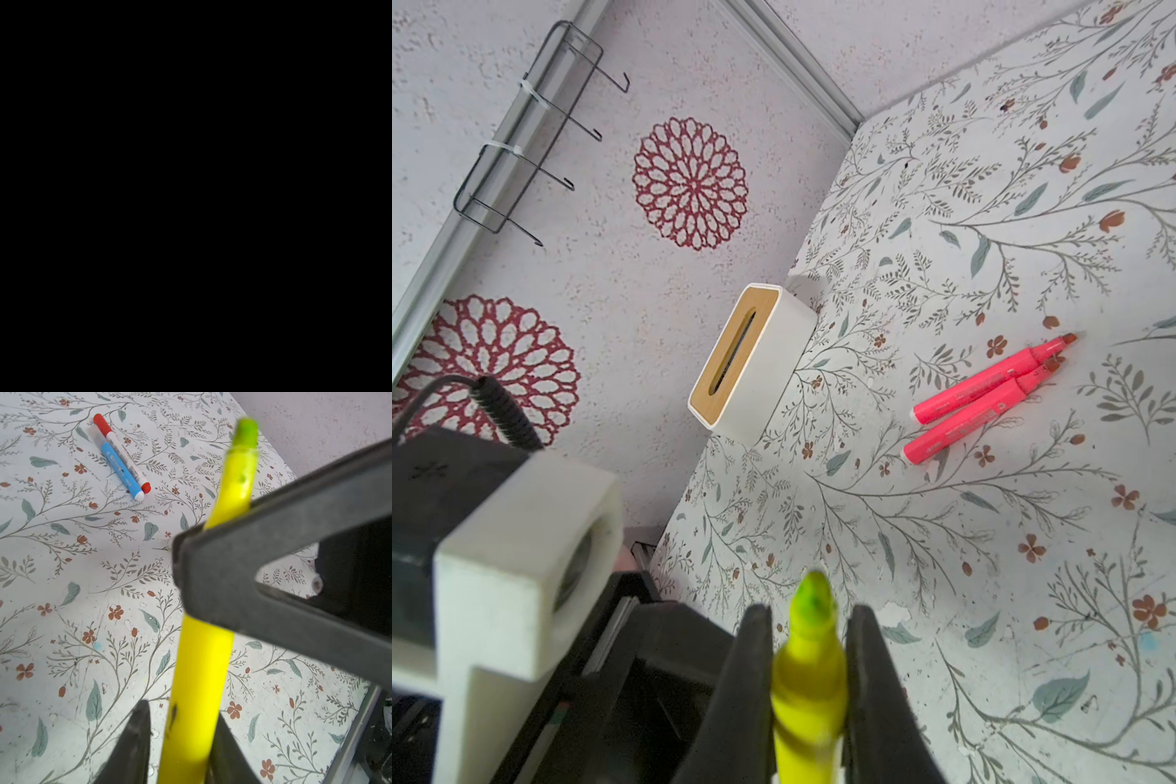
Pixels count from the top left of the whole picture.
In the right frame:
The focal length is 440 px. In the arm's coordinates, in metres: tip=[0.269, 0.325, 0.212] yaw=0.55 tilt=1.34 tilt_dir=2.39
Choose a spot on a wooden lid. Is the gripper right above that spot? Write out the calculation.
Wooden lid: at (752, 360)
Where the gripper would land: (806, 630)
Offset right in the image ~ -0.227 m
Offset up in the image ~ 0.333 m
Image right, in the arm's axes = (cos(yaw), sin(yaw)) = (cos(0.55), sin(0.55)) = (0.853, 0.523)
Image up, in the arm's axes = (-sin(yaw), cos(yaw)) = (-0.523, 0.853)
Move = offset right * image right + offset up * image up = -0.227 * (0.853, 0.523) + 0.333 * (-0.523, 0.853) = (-0.368, 0.165) m
Target = tip + move = (0.269, 0.325) + (-0.368, 0.165) = (-0.099, 0.490) m
Length of the move = sqrt((-0.368)**2 + 0.165**2) = 0.403 m
Lined up (within 0.02 m)? 0.403 >= 0.02, so no
